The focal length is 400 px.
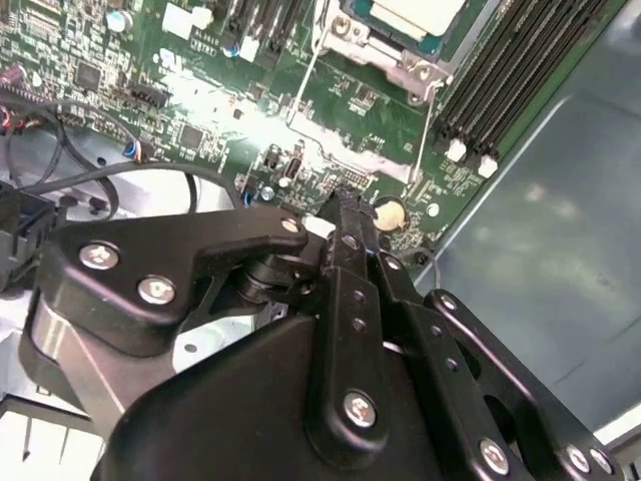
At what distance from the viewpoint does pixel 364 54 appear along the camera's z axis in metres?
0.192

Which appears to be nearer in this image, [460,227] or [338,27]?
[338,27]

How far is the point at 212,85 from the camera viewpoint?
0.678ft

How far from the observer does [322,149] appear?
22.4 cm

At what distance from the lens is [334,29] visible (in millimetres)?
186

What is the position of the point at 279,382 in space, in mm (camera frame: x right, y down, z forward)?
(-7, 24, 67)

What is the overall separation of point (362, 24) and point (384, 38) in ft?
0.040

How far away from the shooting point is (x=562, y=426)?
3.40 inches

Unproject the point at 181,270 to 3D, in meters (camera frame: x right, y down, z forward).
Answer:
(-0.027, 0.006, 0.077)

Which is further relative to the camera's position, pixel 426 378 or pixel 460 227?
pixel 460 227

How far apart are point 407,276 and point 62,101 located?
8.09 inches

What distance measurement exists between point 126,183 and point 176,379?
0.736 feet

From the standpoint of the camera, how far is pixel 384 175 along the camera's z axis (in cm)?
23.2

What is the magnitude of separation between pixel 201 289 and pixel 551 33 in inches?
7.86

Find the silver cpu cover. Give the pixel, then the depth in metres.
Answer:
[393,51], 0.191 metres

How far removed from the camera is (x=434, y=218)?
0.810 ft

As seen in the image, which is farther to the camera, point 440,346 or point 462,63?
point 462,63

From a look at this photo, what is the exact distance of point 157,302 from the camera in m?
0.067
